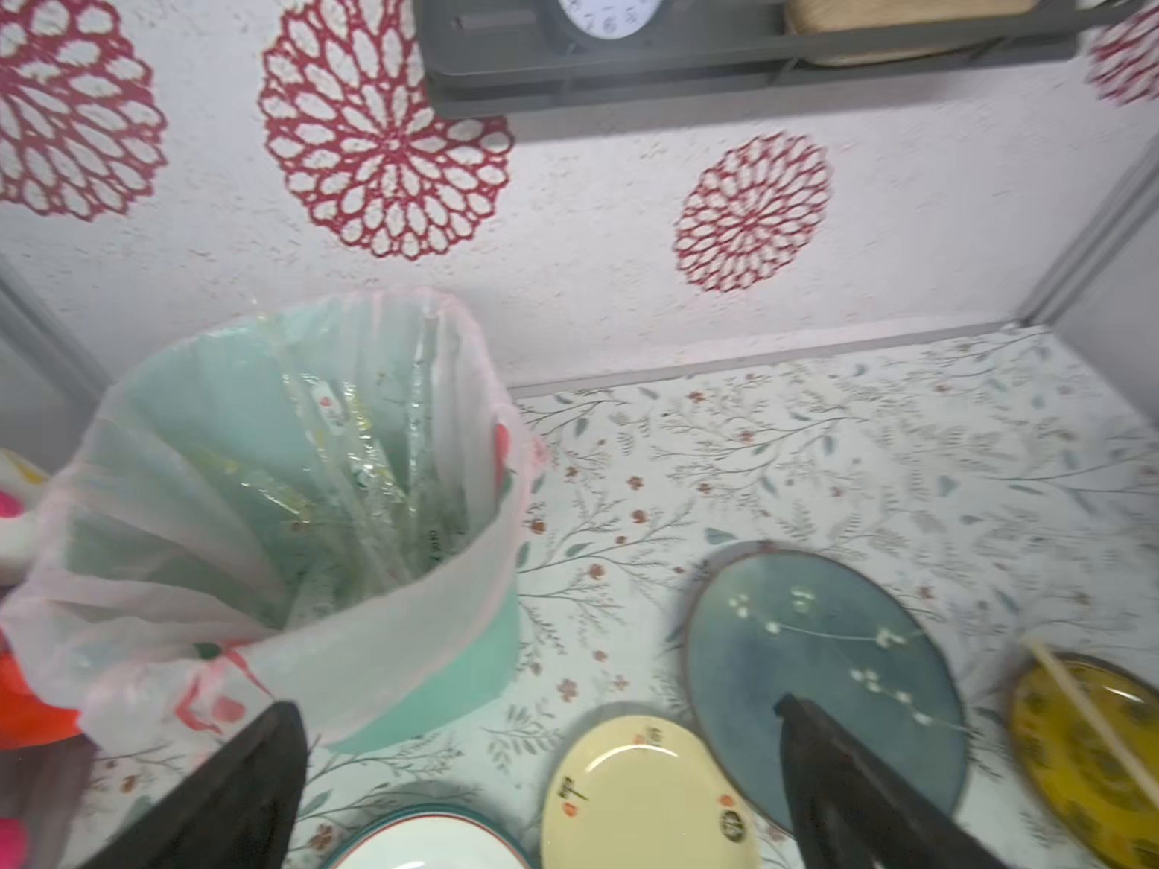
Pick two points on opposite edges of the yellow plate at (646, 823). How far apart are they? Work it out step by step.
Real size ≈ 14.5 cm
Edge pixels: (545, 804), (745, 804)
Apparent size = 745 - 545 = 200 px
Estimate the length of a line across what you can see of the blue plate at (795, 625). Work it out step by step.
Real size ≈ 21.5 cm
Edge pixels: (689, 696), (947, 667)
Apparent size = √((947 - 689)² + (696 - 667)²) = 260 px
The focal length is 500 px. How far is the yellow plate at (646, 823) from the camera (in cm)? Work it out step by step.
Depth = focal length × real size / apparent size = 500 × 14.5 / 200 = 36.2 cm
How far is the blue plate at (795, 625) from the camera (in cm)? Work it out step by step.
Depth = focal length × real size / apparent size = 500 × 21.5 / 260 = 41.3 cm
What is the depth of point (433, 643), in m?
0.208
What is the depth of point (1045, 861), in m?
0.342
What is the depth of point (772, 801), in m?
0.350
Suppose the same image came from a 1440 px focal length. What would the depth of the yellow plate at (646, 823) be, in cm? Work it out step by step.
Depth = focal length × real size / apparent size = 1440 × 14.5 / 200 = 104.4 cm
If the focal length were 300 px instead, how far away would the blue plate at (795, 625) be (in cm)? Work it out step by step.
Depth = focal length × real size / apparent size = 300 × 21.5 / 260 = 24.8 cm
